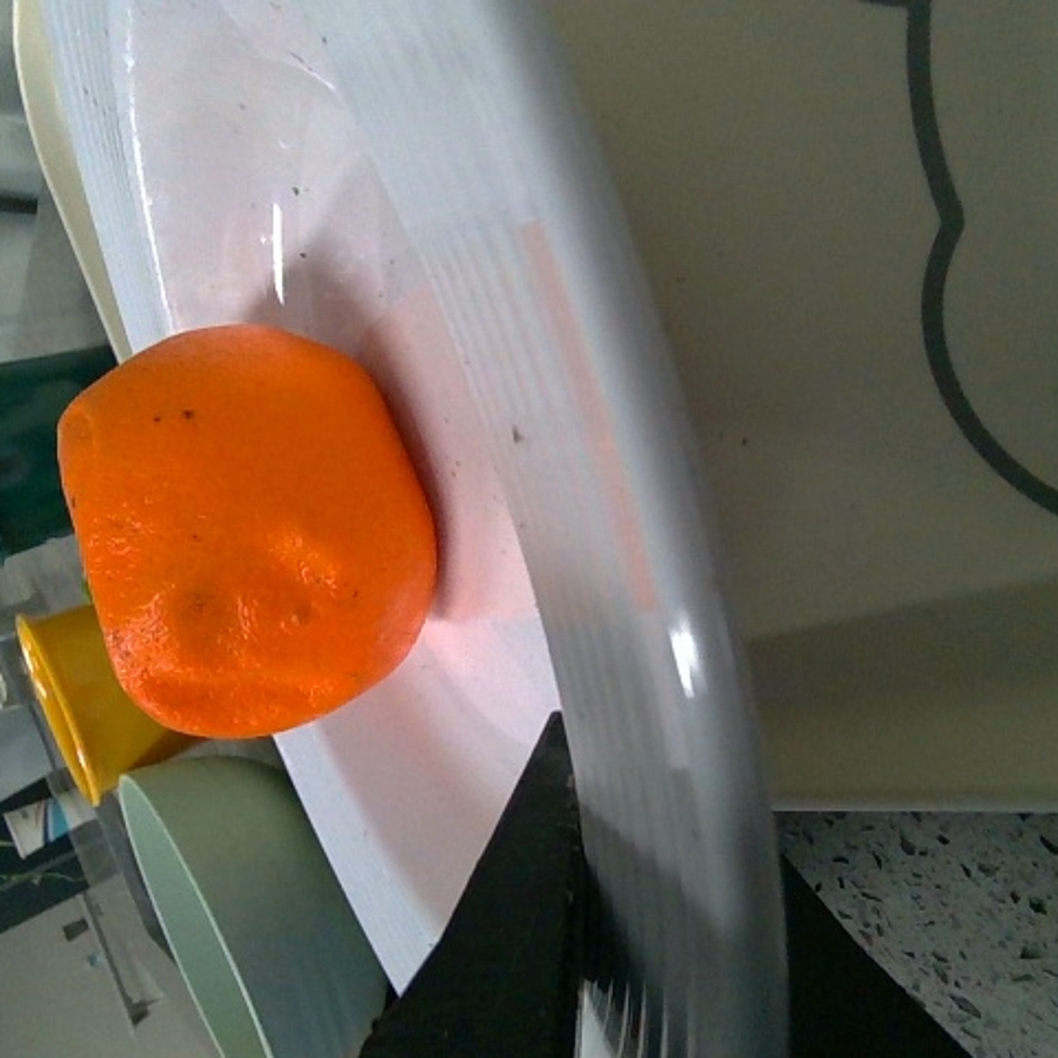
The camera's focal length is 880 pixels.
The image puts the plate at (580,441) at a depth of 0.058 m.
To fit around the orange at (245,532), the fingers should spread 0.055 m.
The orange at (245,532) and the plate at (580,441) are 0.088 m apart.
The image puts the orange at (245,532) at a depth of 0.133 m.
